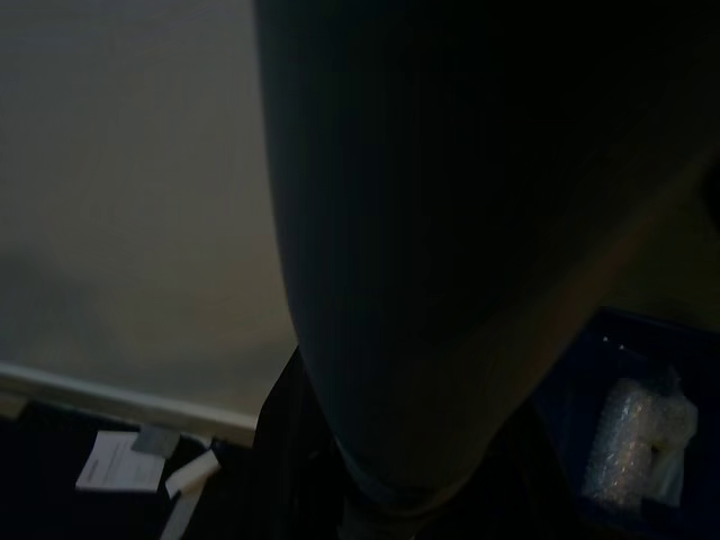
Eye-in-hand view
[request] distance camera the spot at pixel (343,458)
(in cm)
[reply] Around 6.5 cm.
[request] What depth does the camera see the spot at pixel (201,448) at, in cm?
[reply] Around 79.7 cm.
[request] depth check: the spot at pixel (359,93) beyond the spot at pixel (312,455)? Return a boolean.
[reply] False
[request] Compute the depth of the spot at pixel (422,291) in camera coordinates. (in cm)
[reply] Around 5.1 cm.
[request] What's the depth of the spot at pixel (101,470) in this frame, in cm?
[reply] Around 76.4 cm.
